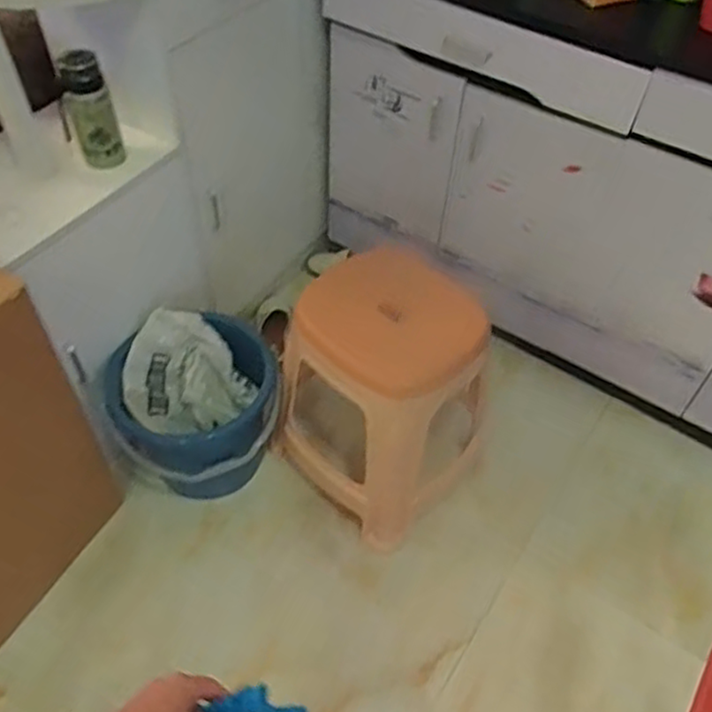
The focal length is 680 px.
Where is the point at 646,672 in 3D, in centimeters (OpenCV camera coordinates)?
(59.8, 65.3, 140.2)

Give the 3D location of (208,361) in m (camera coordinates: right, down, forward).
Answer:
(-0.312, 0.012, 1.435)

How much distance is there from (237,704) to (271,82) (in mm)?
1251

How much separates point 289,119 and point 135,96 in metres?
0.459

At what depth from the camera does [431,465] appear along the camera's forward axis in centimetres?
148.8

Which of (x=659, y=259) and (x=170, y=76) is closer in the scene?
(x=170, y=76)

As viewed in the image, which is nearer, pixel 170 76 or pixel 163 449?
pixel 170 76

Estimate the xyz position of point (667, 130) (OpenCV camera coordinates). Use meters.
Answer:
(0.582, -0.422, 1.271)

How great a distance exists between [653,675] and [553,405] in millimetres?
636

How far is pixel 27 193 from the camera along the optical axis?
1.211m

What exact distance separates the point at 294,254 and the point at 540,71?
0.857 metres

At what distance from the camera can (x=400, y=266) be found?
4.173 feet

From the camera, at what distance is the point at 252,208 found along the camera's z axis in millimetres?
1614

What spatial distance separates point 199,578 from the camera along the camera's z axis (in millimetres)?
1436

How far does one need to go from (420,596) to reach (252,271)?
89.2 centimetres

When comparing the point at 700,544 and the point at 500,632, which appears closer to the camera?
the point at 500,632

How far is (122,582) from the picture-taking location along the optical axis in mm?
1409

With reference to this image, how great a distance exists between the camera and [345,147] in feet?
5.833

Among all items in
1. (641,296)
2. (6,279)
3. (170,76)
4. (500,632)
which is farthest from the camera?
(641,296)

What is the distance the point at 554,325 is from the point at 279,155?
0.783m

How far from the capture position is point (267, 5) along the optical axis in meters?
1.345

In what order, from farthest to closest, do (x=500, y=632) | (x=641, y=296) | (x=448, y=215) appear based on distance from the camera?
(x=448, y=215), (x=641, y=296), (x=500, y=632)

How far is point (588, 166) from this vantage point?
1.403 m
